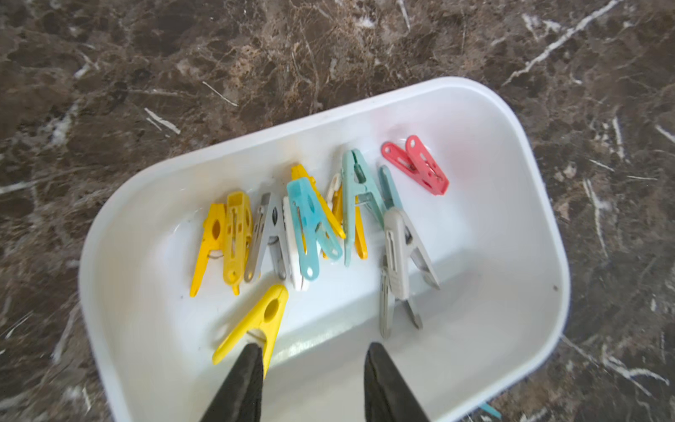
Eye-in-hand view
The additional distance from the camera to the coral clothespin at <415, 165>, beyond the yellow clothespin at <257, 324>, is 3.1cm.
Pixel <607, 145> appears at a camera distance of 29.4cm.
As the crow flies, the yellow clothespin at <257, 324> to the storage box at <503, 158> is 18.4cm.
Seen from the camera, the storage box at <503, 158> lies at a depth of 19.0cm.
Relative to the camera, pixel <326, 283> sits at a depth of 20.3cm.
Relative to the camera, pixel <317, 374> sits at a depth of 19.6cm.
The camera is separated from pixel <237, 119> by 19.1cm.
